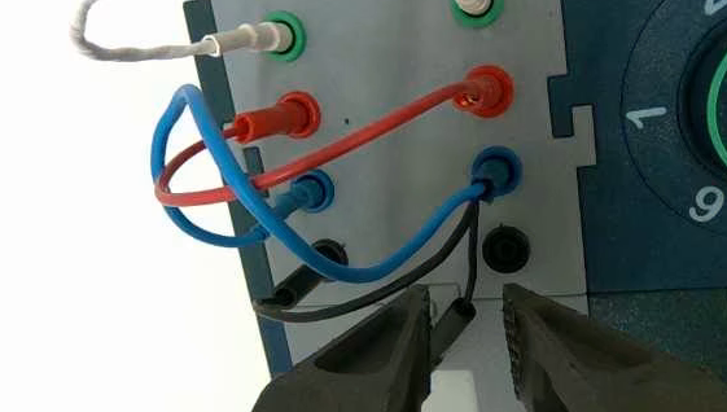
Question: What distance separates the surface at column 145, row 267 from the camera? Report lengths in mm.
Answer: About 318 millimetres

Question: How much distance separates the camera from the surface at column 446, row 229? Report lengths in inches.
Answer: About 6 inches

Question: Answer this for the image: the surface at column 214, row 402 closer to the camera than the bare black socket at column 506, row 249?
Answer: Nope

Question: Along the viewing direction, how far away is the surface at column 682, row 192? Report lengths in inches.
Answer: About 5 inches

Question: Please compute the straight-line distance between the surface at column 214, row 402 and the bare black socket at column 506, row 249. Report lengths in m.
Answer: About 0.23 metres

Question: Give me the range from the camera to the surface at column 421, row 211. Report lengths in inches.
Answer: About 6 inches

